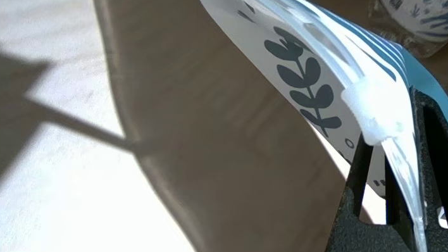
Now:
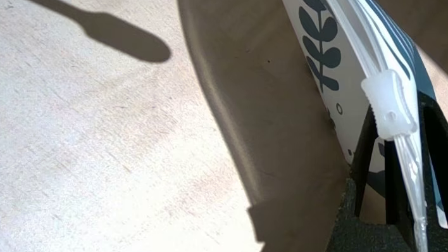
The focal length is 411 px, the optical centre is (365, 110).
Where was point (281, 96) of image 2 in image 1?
[272, 170]
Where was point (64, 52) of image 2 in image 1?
[113, 151]
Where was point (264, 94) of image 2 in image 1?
[260, 169]
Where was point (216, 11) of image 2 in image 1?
[222, 108]
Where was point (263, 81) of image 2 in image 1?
[258, 159]
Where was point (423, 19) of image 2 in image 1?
hidden
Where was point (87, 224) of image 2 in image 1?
out of view
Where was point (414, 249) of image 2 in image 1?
on the gripper
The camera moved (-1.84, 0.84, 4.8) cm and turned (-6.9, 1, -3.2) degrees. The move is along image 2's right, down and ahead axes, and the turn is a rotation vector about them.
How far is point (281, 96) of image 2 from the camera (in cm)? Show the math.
Match in image 1: (272, 170)
Lens distortion: small
Corrected for the turn = (272, 170) rotated by (6.9, -1, 3.2) degrees = (264, 115)
Disparity in y = 115 - 96 = 19 px
Pixels from centre = 115 - 110 = 5 px
Depth = (focal length · move down - pixels from centre · move ahead) / disparity = (411 · 0.84 - 5 · 4.8) / 19 = (345.24 - 24) / 19 = 321.24 / 19 = 16.9 cm
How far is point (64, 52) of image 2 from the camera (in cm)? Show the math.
Match in image 1: (113, 151)
Lens distortion: small
Corrected for the turn = (113, 151) rotated by (6.9, -1, 3.2) degrees = (103, 87)
Disparity in x = 103 - 64 = 39 px
Pixels from centre = 103 - 365 = -262 px
Depth = (focal length · move right - pixels from centre · move ahead) / disparity = (411 · (-1.84) - (-262) · 4.8) / 39 = (-756.24 - (-1257.6)) / 39 = 501.36 / 39 = 12.9 cm
